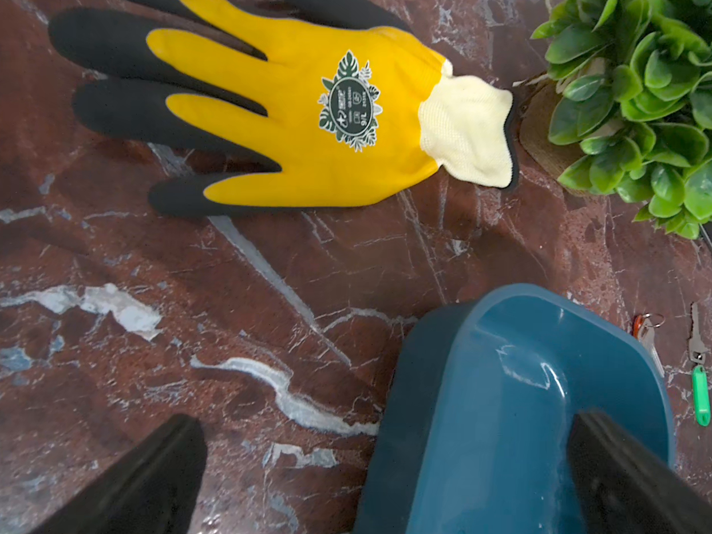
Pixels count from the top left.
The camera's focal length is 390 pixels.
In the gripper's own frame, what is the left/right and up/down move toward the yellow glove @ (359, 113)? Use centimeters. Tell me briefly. It's 1.4 cm to the left and 4.0 cm up.
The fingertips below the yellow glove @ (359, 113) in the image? Yes.
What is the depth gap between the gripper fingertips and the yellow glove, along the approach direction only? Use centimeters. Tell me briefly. Approximately 14.7 cm.
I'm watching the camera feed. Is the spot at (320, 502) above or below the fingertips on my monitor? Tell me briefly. In the shot, the spot at (320, 502) is below the fingertips.
